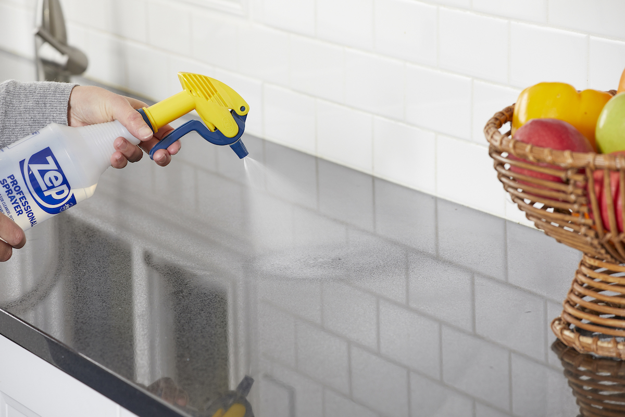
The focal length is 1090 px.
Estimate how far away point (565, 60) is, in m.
1.33
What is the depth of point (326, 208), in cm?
151.8
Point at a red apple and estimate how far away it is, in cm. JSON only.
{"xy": [549, 139], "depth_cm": 100.4}
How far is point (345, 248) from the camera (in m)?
1.38
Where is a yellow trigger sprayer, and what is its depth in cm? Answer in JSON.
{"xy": [207, 107], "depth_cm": 125.1}
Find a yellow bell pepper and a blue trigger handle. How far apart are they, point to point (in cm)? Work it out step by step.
Yellow bell pepper: pixel (560, 106), depth ≈ 107.1 cm
Blue trigger handle: pixel (207, 136), depth ≈ 125.8 cm
Gap across the image ≈ 36.5 cm
Depth gap = 125.8 - 107.1 = 18.7 cm
Distance = √(gap across the image² + depth gap²) = √(36.5² + 18.7²) = 41.0 cm
